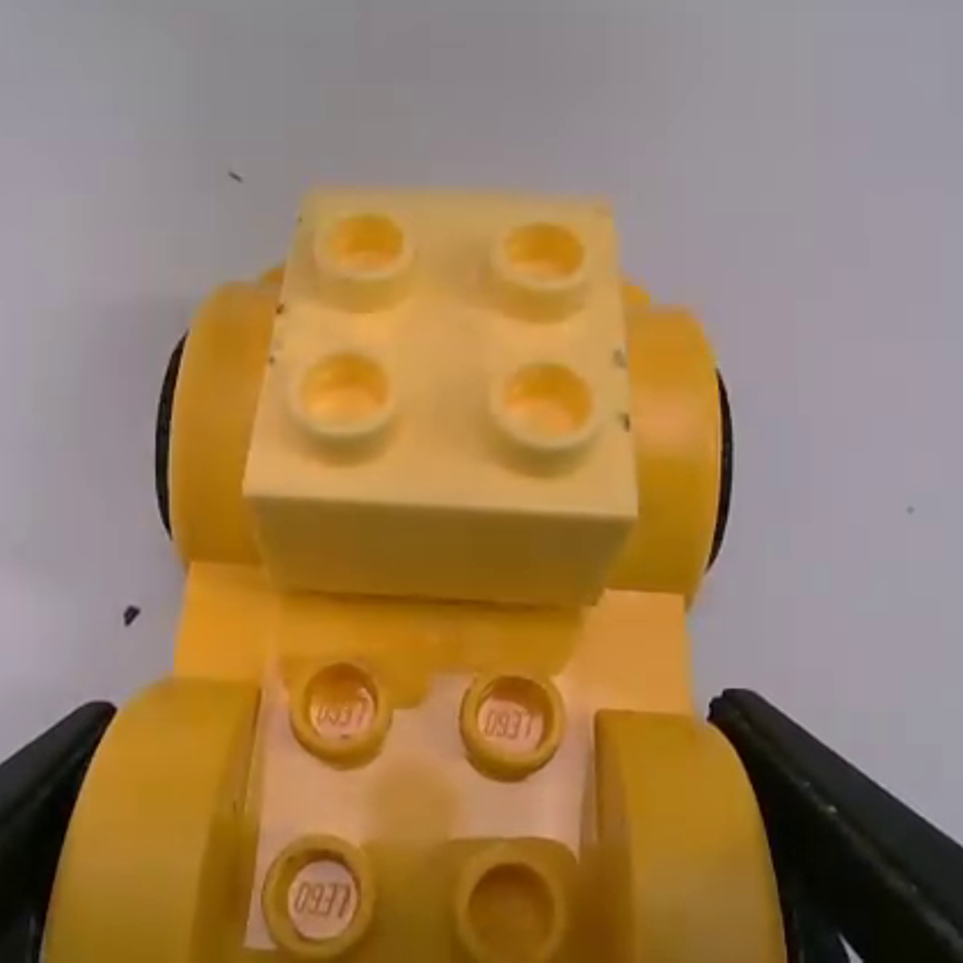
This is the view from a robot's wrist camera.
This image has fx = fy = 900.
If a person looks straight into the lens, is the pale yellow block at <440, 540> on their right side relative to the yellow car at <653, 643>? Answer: Yes
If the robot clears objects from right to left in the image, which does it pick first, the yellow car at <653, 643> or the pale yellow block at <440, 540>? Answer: The yellow car
